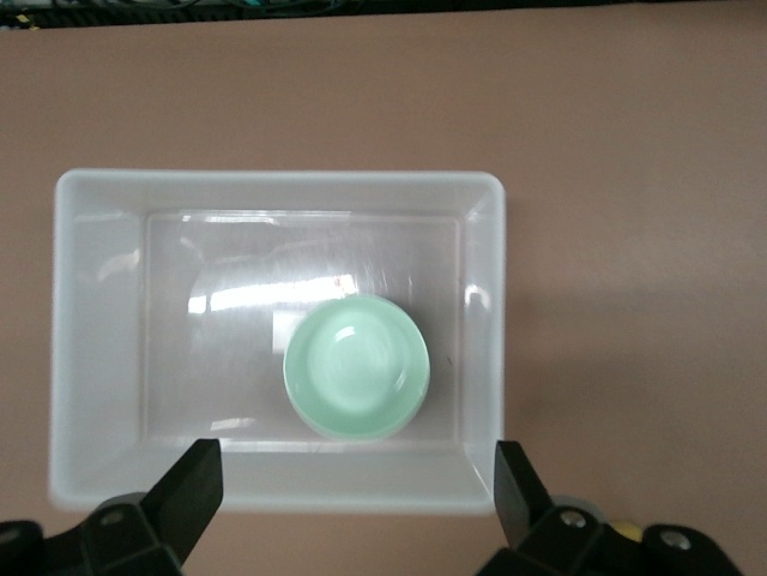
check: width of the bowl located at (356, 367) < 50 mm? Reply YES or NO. NO
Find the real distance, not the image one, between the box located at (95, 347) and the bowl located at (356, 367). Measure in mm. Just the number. 215
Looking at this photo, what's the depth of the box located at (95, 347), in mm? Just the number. 367
